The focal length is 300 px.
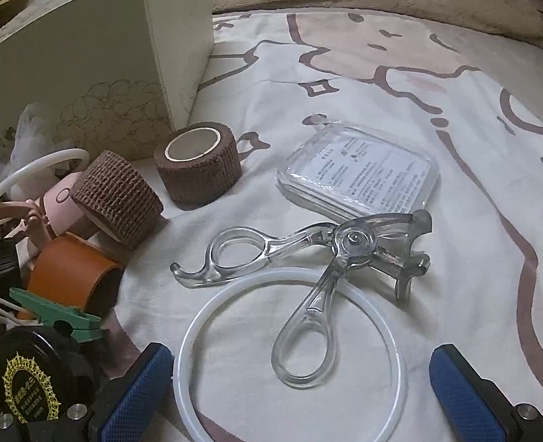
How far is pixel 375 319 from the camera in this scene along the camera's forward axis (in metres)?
0.10

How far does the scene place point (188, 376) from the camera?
0.09 m

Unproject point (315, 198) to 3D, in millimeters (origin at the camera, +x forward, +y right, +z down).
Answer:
(140, 20, -11)

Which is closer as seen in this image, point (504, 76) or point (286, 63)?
point (286, 63)

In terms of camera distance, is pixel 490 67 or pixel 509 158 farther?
pixel 490 67

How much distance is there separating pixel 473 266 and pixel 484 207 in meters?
0.04

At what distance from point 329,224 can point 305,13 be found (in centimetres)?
37.5

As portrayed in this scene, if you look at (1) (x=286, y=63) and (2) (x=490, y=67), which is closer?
(1) (x=286, y=63)

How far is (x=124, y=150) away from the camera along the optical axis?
0.17m

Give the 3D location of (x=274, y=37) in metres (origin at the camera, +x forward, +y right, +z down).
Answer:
(0.331, -0.002, -0.232)

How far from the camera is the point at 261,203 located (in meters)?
0.14

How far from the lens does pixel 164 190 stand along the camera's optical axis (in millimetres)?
153

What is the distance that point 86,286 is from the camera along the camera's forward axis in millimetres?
103

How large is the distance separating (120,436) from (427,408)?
0.315ft

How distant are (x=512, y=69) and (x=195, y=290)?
612 mm

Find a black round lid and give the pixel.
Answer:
[31, 384]

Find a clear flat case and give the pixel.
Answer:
(360, 178)

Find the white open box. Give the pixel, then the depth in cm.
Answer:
(70, 84), 13.1 cm

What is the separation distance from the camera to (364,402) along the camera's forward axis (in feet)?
0.27

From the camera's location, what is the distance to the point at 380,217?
0.12 metres
